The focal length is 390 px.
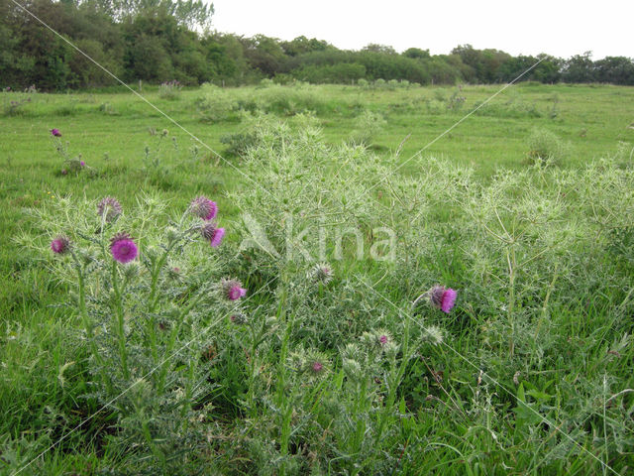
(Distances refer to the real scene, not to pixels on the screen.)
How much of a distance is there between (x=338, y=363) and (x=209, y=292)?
39.1 inches

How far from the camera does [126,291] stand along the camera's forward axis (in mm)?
1423

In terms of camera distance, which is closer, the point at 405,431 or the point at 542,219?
the point at 405,431

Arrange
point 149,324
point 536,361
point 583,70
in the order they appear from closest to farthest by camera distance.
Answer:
point 149,324
point 536,361
point 583,70

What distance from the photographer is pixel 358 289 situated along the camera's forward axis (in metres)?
2.59

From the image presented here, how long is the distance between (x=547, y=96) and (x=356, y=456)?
95.2 ft

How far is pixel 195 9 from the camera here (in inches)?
2093

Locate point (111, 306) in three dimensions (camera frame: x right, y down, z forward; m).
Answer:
(-0.74, 0.25, 1.41)

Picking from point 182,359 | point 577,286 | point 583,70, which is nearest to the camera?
point 182,359

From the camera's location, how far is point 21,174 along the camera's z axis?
5.63m

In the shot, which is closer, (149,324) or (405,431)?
(149,324)

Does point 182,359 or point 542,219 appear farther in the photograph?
point 542,219

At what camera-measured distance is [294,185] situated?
6.88ft

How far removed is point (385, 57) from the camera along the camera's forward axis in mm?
51906

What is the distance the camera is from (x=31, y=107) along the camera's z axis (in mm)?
13828

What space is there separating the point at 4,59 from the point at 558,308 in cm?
3264

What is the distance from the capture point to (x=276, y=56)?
58969 millimetres

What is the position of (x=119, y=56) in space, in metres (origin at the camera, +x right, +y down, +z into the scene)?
(-15.20, -13.98, 30.22)

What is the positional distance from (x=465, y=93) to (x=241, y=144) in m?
21.0

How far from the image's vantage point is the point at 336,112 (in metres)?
17.2

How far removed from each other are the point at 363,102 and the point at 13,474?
18.2 m

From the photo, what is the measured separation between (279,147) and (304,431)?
243cm

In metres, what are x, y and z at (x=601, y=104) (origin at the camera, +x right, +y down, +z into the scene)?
(15.02, -7.03, 20.72)
